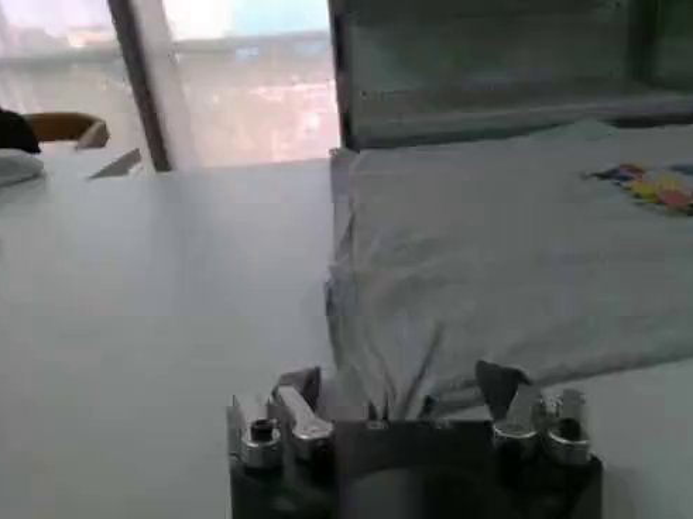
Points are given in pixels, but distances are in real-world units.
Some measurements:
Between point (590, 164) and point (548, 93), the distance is 0.91 metres.
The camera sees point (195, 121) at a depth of 1.73 metres.
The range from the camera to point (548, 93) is 1.28 metres.
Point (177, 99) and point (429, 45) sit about 0.91 metres from each other.
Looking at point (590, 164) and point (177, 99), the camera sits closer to point (590, 164).
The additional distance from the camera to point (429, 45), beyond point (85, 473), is 1.21 metres.
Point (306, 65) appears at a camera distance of 1.62 metres.
